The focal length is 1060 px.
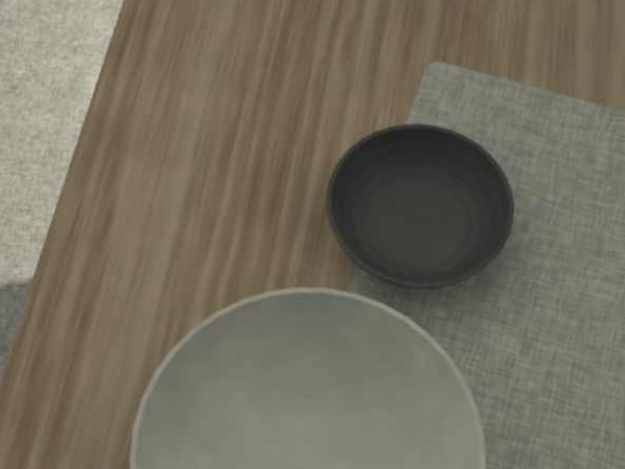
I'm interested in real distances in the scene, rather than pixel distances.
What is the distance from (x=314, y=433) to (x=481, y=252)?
0.15 meters

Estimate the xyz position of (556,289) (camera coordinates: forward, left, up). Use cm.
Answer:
(64.7, -15.0, -3.4)

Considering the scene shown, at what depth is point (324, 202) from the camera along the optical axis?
67.6 centimetres

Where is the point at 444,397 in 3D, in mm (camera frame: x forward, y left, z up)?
(578, -72, -89)

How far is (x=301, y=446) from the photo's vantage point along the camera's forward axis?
1.951 feet

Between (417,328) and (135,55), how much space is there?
0.960 ft

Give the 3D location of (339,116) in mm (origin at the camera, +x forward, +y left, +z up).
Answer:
(708, -18, 79)

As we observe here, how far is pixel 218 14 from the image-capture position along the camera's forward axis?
0.75 metres

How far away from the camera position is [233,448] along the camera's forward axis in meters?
0.59

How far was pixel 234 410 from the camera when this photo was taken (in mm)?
600

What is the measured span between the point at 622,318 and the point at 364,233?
0.17m

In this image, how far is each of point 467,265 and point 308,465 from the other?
0.15 m

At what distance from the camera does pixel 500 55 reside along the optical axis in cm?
73.3

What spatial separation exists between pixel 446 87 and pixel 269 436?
0.892 feet

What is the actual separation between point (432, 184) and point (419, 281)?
0.244 ft

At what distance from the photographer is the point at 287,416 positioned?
1.978 feet

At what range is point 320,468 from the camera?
23.18 inches

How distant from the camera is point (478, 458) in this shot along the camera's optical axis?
0.55m
